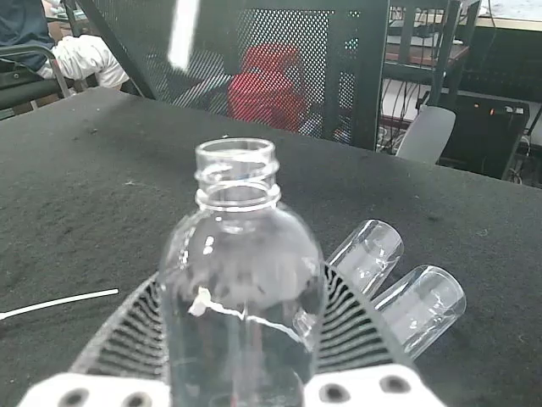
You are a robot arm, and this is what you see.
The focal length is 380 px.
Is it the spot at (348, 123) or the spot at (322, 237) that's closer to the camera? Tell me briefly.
Looks like the spot at (322, 237).

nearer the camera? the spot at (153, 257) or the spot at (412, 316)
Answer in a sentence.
The closer one is the spot at (412, 316).

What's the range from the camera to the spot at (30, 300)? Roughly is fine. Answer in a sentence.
The spot at (30, 300) sits about 293 mm away.

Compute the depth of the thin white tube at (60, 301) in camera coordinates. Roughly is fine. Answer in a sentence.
The camera is 291 mm from the thin white tube at (60, 301).

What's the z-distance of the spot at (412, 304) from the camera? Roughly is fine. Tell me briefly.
About 269 mm from the camera.

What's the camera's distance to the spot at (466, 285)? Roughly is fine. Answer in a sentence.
The spot at (466, 285) sits about 286 mm away.

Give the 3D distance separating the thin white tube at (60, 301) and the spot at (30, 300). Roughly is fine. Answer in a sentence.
My estimate is 24 mm.

